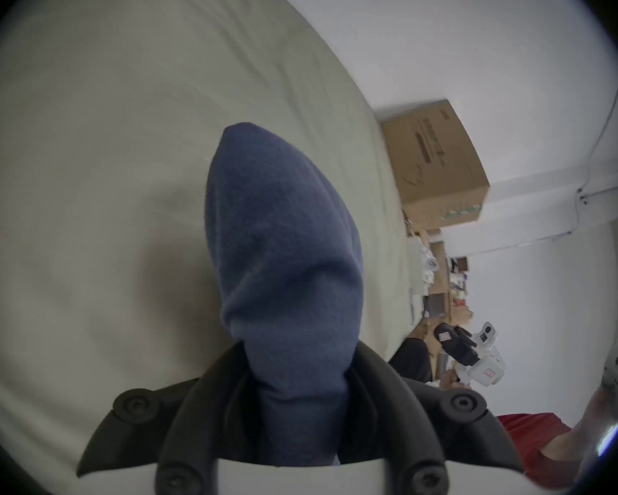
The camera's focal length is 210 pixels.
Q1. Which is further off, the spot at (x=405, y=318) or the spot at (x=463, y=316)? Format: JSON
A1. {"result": "spot at (x=463, y=316)"}

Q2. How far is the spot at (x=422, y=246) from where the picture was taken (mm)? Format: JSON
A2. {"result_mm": 934}

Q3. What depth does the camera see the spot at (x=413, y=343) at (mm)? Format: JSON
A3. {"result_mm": 654}

